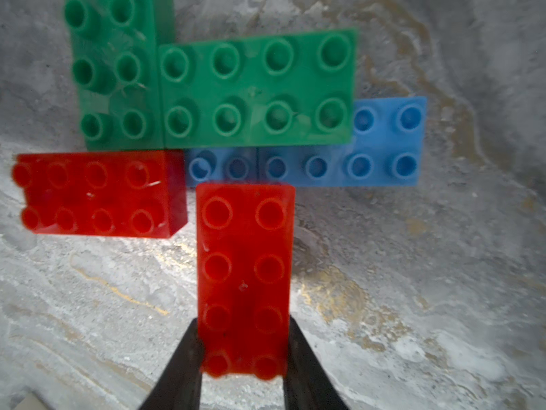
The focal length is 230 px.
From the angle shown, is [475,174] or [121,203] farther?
[475,174]

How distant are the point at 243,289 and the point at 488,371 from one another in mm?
155

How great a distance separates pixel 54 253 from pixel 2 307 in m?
0.060

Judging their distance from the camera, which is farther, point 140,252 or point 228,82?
point 140,252

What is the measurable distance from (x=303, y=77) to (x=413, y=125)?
0.046 metres

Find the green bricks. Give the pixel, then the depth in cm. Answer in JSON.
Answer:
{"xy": [257, 89], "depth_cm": 7.7}

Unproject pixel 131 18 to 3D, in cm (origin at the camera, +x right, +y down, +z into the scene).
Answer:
(-4.7, -5.8, 7.0)

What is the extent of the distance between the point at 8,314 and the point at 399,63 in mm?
269

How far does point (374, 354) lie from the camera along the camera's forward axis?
141mm

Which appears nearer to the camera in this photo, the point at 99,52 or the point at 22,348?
the point at 99,52

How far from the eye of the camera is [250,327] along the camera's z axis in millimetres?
80

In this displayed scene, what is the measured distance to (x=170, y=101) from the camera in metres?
0.078

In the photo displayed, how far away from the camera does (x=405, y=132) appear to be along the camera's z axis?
0.298 feet

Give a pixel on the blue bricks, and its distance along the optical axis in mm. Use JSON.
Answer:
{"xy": [385, 166], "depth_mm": 94}

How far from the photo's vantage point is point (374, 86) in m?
0.113

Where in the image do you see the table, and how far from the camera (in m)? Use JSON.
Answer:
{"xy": [424, 284], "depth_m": 0.133}

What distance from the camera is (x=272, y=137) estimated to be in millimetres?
80

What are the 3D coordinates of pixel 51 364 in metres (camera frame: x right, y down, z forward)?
(-0.155, 0.104, 0.143)

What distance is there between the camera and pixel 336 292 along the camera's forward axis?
0.133 metres

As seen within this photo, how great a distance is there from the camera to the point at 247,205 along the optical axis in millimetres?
74

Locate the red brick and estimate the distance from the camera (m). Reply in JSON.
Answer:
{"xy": [243, 277], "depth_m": 0.077}
